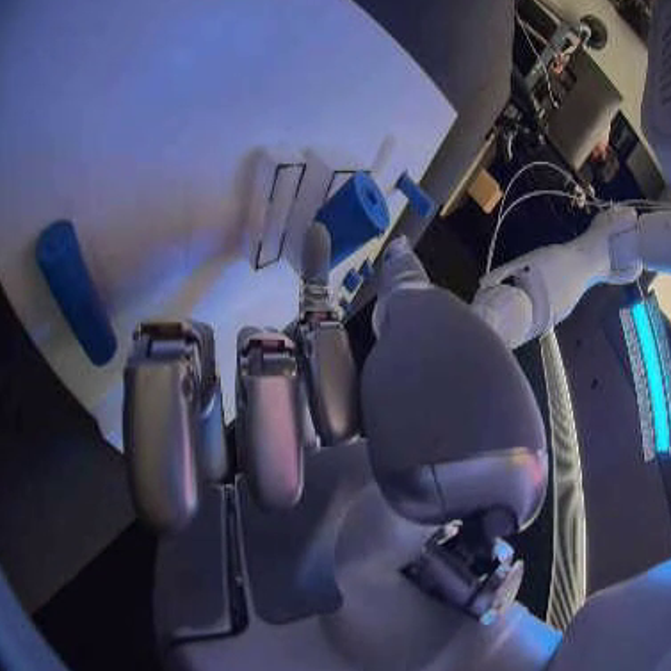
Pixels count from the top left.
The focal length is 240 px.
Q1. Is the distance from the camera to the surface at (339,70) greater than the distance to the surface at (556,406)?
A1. No

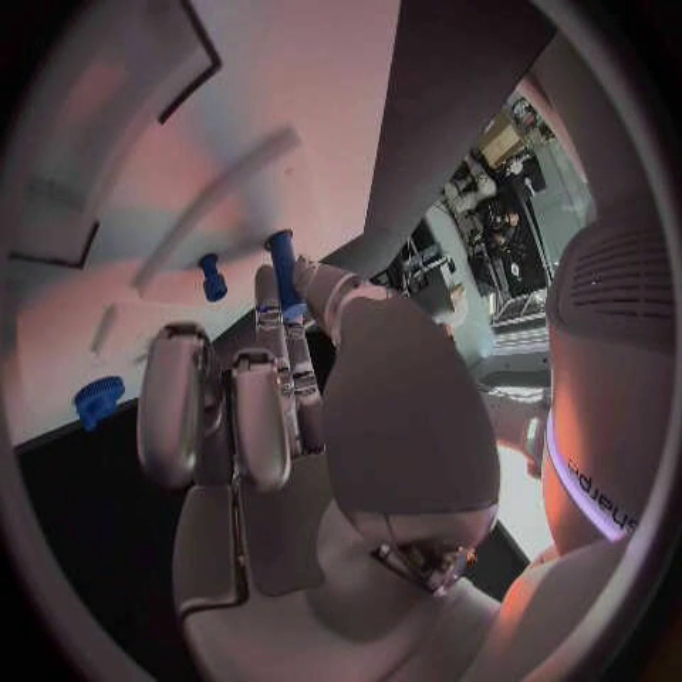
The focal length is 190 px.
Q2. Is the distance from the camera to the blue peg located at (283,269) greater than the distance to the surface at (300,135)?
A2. Yes

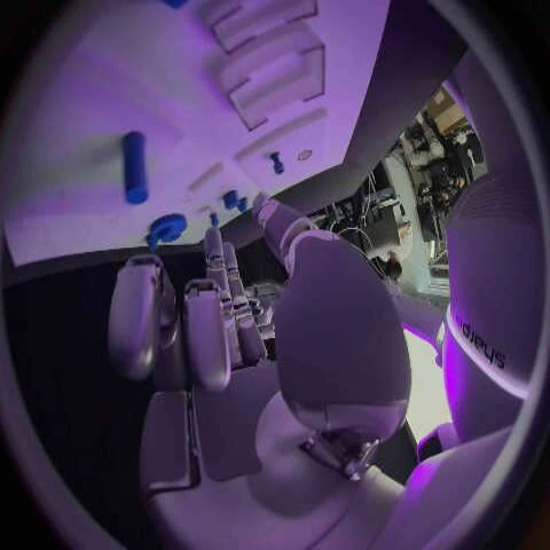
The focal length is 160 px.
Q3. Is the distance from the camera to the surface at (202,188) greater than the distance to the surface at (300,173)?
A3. No

